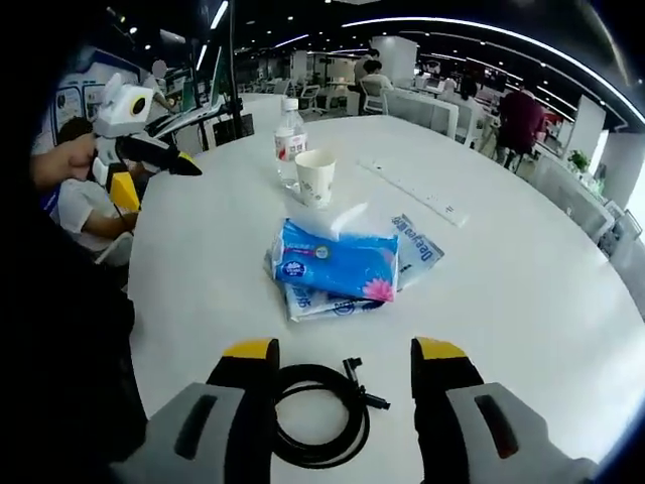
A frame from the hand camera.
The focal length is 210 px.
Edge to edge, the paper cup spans six centimetres.
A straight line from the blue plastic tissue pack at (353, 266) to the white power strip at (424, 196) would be twenty-nine centimetres long.
